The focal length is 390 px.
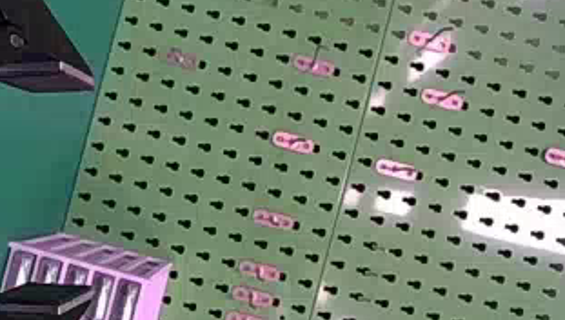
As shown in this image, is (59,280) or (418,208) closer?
(59,280)

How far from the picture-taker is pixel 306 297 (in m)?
0.726

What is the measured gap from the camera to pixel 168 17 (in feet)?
2.482

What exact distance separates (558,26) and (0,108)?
94.8 centimetres

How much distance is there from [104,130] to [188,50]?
0.221 metres

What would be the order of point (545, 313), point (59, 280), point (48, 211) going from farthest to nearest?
point (545, 313) → point (48, 211) → point (59, 280)

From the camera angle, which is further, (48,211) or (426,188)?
(426,188)

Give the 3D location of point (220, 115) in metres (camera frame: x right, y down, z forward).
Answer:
(-0.118, -0.084, 0.746)

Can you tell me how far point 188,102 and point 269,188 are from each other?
22.5 centimetres

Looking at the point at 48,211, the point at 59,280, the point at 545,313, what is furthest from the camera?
the point at 545,313

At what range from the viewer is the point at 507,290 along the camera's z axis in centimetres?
74.2

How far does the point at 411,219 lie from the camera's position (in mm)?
744

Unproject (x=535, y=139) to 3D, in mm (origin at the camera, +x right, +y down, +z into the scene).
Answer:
(473, -38, 763)

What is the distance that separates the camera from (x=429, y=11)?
30.53 inches

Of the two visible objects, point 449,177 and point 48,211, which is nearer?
point 48,211

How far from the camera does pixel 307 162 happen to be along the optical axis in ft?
2.441

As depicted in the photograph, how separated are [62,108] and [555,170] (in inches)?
34.98

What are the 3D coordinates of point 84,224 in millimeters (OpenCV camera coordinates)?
(-380, 123, 723)

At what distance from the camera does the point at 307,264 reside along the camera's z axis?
73.1cm

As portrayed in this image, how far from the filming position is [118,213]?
2.376 ft

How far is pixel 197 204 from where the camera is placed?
73.1cm

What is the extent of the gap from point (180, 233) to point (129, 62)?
0.341 meters

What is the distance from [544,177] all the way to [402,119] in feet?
0.932
